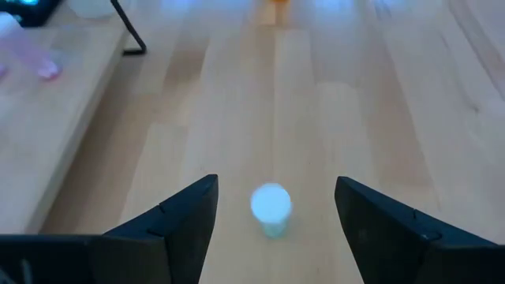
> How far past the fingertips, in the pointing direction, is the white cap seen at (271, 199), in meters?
~0.047 m.
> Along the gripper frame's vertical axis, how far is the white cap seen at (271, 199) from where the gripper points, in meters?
Down 0.035 m.
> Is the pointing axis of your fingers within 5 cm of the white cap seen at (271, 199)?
Yes.
